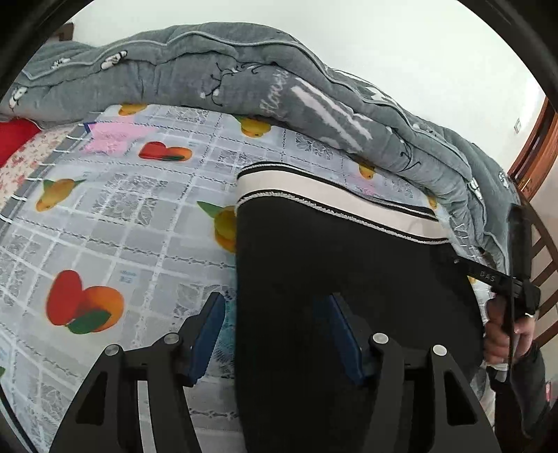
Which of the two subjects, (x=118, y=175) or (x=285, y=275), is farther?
(x=118, y=175)

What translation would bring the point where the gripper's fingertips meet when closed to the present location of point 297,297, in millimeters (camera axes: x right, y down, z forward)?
(15, 4, 13)

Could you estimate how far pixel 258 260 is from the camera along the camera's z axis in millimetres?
152

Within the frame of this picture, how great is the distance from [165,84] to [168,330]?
0.430 metres

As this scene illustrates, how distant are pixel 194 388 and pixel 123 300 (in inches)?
3.19

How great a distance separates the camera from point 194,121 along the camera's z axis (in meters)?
0.309

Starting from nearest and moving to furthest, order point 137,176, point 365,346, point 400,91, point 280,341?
point 365,346 → point 280,341 → point 137,176 → point 400,91

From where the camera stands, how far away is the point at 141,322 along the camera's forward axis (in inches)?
4.81

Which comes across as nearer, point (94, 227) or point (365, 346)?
point (365, 346)

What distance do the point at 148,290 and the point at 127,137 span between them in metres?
0.273

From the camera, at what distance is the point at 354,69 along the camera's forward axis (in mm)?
470

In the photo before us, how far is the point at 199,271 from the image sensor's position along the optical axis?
0.540ft

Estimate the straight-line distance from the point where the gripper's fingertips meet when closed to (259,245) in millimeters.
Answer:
44

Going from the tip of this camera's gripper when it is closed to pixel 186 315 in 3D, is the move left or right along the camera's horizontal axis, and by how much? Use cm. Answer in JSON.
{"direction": "left", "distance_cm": 6.4}

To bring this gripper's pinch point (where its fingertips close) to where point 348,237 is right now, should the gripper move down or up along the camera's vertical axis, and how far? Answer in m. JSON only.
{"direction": "up", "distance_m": 0.038}

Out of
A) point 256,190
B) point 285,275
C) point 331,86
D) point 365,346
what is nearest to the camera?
point 365,346

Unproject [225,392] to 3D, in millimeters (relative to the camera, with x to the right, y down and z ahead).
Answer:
(-33, 99, 112)

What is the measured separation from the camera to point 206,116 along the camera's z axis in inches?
12.64

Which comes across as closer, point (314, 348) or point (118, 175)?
point (314, 348)

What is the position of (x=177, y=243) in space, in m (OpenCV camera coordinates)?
(-0.086, 0.002, 0.173)

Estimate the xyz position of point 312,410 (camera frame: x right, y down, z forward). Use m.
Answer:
(0.021, 0.098, 0.094)

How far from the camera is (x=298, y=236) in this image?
0.567ft

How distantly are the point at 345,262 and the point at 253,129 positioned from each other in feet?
0.953

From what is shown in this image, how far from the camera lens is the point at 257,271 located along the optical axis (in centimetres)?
14.7

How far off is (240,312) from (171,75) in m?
0.440

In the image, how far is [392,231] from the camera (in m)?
0.213

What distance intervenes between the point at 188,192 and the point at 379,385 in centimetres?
23.4
